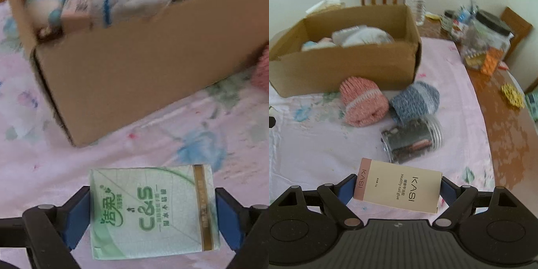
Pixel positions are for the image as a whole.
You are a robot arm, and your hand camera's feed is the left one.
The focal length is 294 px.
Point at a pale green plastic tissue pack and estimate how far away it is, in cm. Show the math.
Location: (153, 213)
Opposite edges: (90, 215), (216, 209)
Apparent span = √((216 − 90)² + (215 − 209)²) = 126 px
Actual span ≈ 5.4 cm
Distance = focal length × actual span / apparent span = 294 × 5.4 / 126 = 12.6 cm
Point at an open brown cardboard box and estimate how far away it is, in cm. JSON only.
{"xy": [157, 63], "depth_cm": 17.6}
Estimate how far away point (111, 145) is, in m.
0.219
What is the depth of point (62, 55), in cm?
13.2
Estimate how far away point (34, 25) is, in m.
0.251
